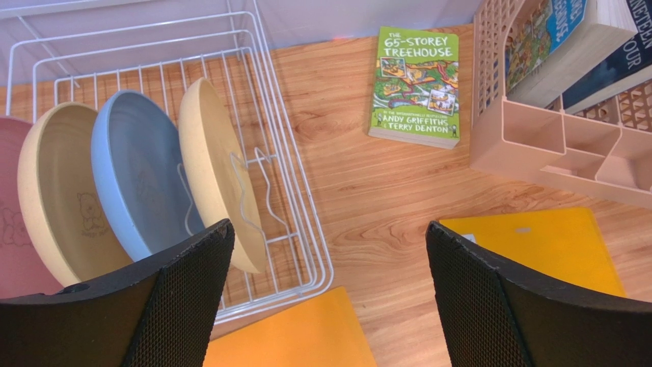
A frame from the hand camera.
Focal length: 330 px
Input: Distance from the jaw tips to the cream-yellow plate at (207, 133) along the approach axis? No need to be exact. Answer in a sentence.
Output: The approach-axis offset between the TCP and the cream-yellow plate at (207, 133) is 11 centimetres.
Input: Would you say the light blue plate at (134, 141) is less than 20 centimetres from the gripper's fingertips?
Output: no
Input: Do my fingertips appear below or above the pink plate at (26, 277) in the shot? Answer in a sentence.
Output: In the shot, the fingertips are above the pink plate at (26, 277).
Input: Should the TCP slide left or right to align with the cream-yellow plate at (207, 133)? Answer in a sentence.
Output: The side of the gripper that the cream-yellow plate at (207, 133) is on is the left.
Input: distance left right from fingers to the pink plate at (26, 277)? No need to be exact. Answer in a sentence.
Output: In the left-right direction, the pink plate at (26, 277) is displaced from the claw by 23 centimetres left.
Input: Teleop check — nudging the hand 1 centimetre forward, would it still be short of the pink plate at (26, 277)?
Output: yes
